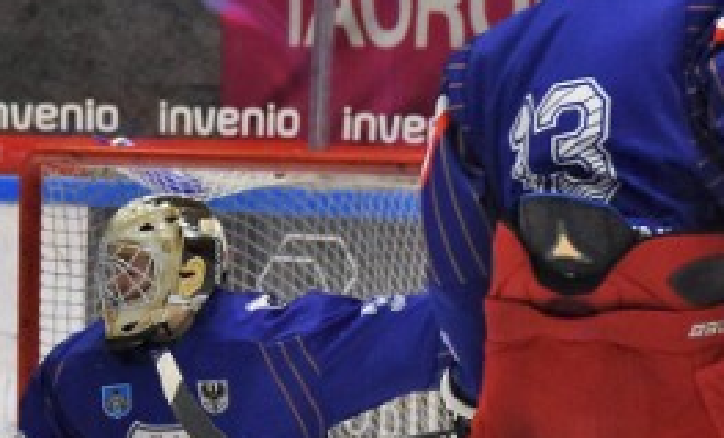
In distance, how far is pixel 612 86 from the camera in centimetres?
611

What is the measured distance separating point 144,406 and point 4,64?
7.73 meters

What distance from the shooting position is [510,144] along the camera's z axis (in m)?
6.29

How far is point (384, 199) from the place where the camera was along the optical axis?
34.7 feet

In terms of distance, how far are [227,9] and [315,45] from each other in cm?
68

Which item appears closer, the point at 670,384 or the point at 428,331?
the point at 670,384

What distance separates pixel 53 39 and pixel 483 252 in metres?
10.5

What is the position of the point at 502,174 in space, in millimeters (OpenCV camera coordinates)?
(132, -41, 6352)

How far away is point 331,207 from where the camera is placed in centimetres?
1096

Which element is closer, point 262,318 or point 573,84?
point 573,84

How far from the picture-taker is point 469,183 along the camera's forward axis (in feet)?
21.0

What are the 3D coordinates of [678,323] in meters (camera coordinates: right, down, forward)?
(0.28, 0.09, 6.06)

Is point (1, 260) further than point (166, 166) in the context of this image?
Yes

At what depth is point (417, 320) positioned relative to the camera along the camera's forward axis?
8774mm

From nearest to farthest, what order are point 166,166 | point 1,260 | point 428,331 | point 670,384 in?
point 670,384
point 428,331
point 166,166
point 1,260

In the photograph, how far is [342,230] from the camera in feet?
36.0

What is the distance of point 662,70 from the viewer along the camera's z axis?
20.0 feet

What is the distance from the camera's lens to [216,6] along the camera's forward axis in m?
16.2

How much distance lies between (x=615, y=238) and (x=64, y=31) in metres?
10.9

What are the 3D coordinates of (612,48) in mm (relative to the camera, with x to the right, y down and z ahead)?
(227, -155, 6125)

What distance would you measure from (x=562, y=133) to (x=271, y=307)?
2968 millimetres

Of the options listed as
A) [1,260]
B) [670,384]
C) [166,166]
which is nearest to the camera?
[670,384]

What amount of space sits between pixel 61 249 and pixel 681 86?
4.81 m
